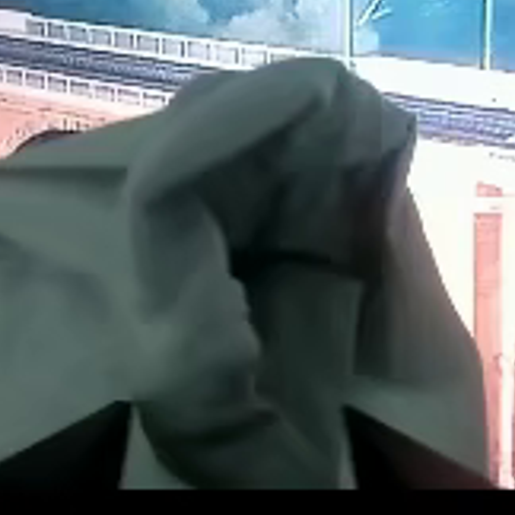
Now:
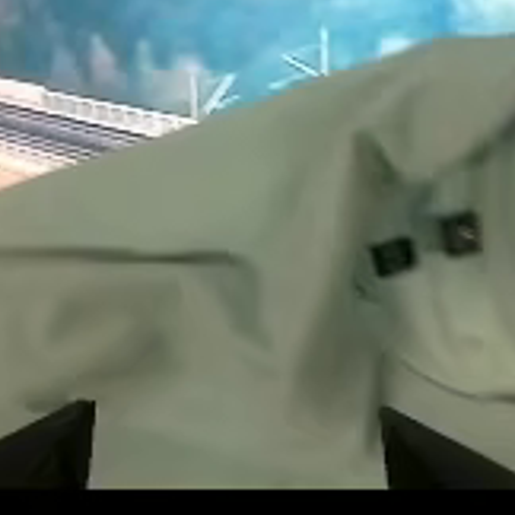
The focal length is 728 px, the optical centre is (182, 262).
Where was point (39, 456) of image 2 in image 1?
on the gripper
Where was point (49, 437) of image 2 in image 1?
on the gripper
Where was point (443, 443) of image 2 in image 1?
on the gripper
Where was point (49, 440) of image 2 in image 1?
on the gripper
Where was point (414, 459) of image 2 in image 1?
on the gripper
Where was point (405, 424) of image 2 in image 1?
on the gripper
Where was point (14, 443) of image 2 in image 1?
on the gripper
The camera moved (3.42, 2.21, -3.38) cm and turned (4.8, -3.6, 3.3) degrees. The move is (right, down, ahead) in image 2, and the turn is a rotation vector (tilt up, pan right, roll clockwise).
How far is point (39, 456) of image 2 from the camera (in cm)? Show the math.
Same point in image 1: it moves with the camera, so can't triangulate
Depth ~ 12.6 cm
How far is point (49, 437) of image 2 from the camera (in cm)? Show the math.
Same point in image 1: it moves with the camera, so can't triangulate
Depth ~ 13.5 cm
